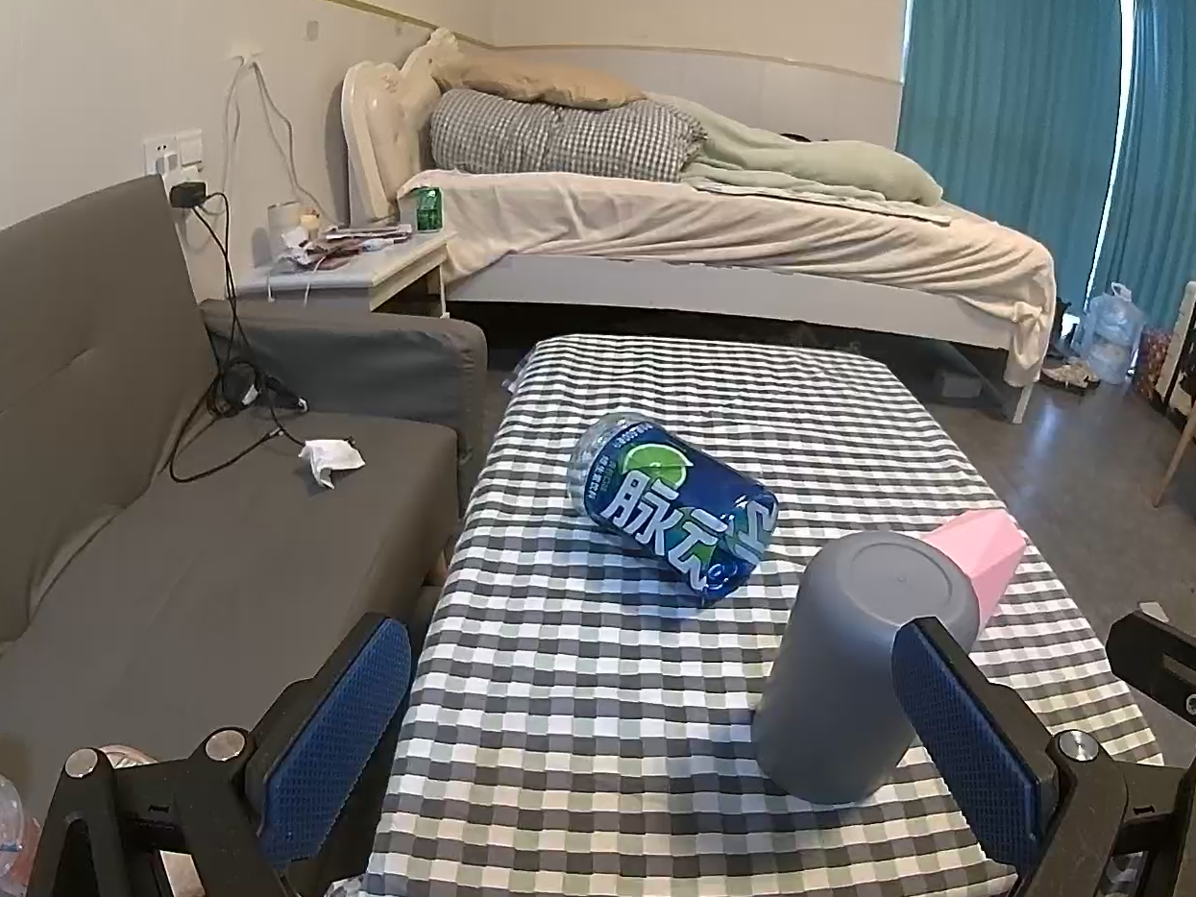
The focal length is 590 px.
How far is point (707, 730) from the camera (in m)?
0.245
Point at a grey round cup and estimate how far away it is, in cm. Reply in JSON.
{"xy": [833, 733], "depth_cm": 19.0}
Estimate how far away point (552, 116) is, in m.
1.579
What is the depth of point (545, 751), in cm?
23.0
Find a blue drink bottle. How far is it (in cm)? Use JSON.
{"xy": [635, 476], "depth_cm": 31.6}
